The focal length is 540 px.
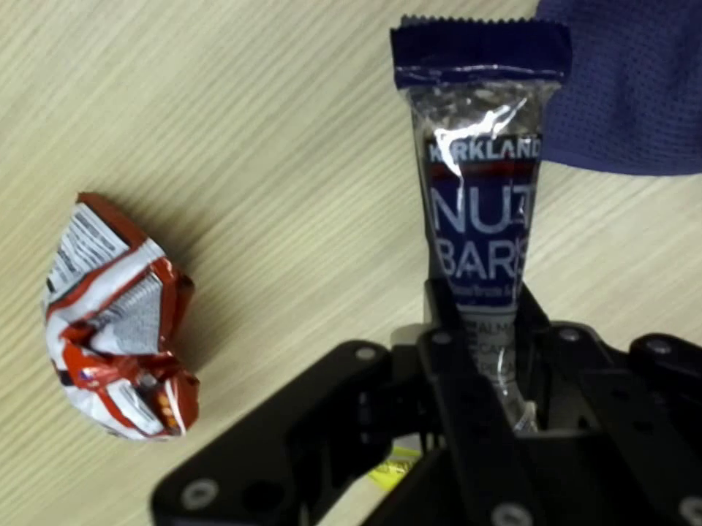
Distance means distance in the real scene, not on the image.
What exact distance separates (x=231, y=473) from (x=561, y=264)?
24.2cm

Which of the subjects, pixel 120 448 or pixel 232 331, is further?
pixel 120 448

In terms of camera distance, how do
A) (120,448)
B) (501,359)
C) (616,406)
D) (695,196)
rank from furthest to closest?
(120,448) > (695,196) > (501,359) > (616,406)

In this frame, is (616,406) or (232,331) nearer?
(616,406)

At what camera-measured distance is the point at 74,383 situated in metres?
0.279

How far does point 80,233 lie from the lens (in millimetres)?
289

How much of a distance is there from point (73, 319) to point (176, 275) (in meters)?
0.054

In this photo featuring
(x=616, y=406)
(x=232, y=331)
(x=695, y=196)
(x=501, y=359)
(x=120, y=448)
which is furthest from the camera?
(x=120, y=448)

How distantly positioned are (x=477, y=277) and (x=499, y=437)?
6.6cm

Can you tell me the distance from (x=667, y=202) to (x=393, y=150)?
5.70 inches

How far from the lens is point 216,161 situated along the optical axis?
0.301 m

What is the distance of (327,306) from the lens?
1.029 ft

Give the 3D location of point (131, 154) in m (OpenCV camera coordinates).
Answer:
(-0.123, -0.061, 0.307)

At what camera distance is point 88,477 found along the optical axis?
37.4 cm

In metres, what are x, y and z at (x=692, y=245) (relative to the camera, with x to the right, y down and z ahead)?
(0.179, -0.009, 0.274)

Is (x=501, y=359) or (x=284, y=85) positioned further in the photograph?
(x=284, y=85)

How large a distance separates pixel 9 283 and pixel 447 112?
1.034 ft

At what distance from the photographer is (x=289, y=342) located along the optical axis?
324 millimetres

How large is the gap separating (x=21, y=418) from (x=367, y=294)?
25.2cm

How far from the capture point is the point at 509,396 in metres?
0.146

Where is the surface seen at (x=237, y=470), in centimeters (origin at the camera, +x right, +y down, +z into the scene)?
(-1.8, 3.4, 8.9)

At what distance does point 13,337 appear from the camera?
0.352m

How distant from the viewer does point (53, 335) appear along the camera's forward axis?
0.913 ft
